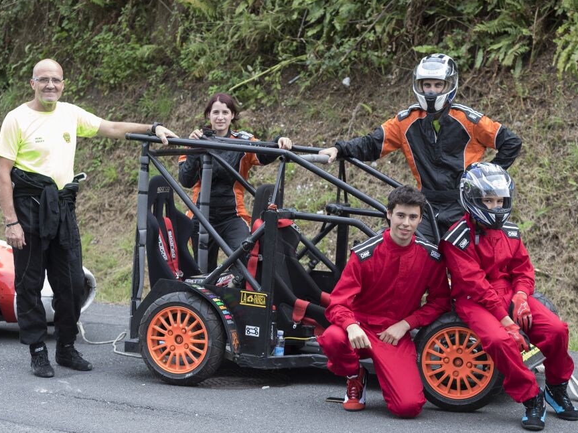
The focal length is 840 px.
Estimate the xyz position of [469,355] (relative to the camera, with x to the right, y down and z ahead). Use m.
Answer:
(1.07, 0.83, 5.01)

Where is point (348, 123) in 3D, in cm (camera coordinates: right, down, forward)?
(79, -123, 1109)

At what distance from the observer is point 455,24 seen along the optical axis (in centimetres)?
1074

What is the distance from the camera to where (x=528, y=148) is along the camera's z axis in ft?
31.4

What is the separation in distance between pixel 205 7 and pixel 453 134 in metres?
7.79

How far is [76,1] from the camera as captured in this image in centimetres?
1524

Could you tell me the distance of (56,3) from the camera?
15338 millimetres

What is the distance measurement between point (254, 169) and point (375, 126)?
5.91ft

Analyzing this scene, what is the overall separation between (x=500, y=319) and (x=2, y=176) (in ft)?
11.1

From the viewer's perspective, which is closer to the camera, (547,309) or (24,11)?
(547,309)

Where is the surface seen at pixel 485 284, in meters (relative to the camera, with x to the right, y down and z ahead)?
(1.15, 0.40, 4.95)

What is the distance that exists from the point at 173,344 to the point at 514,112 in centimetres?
586

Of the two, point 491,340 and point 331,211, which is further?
point 331,211

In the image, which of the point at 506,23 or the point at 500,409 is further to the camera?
the point at 506,23

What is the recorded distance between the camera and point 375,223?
10331 millimetres

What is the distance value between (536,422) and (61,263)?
11.1 feet

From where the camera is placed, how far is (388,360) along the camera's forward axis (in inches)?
198

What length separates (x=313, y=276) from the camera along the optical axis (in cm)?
631

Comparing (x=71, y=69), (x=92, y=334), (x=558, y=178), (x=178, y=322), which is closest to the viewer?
(x=178, y=322)

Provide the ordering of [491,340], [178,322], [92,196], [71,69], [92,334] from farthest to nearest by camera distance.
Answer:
[71,69] → [92,196] → [92,334] → [178,322] → [491,340]

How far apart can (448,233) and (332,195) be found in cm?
534

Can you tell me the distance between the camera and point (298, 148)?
642cm

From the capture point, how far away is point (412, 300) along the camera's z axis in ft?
17.1
